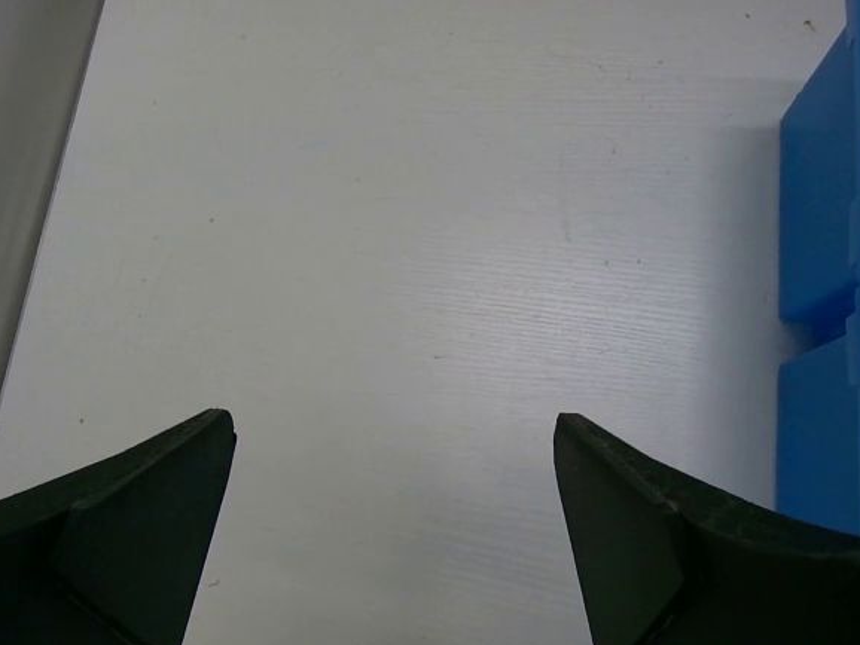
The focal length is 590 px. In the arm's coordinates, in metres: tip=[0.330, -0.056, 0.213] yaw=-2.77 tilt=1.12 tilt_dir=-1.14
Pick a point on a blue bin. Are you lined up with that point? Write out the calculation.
Blue bin: at (836, 131)
Spot straight below the gripper: (451, 464)
Offset right in the picture ≈ 0.189 m
Offset up in the picture ≈ 0.146 m
Picture right, in the arm's axes = (cos(yaw), sin(yaw)) = (cos(-2.77), sin(-2.77)) = (-0.932, -0.363)
Picture up, in the arm's axes = (-sin(yaw), cos(yaw)) = (0.363, -0.932)
Move = offset right × picture right + offset up × picture up = 0.189 × (-0.932, -0.363) + 0.146 × (0.363, -0.932) = (-0.123, -0.205) m
Target = tip + move = (0.330, -0.056) + (-0.123, -0.205) = (0.207, -0.261) m
Distance to move = √((-0.123)² + (-0.205)²) = 0.239 m
Lined up (within 0.02 m)? 0.239 ≥ 0.02, so no
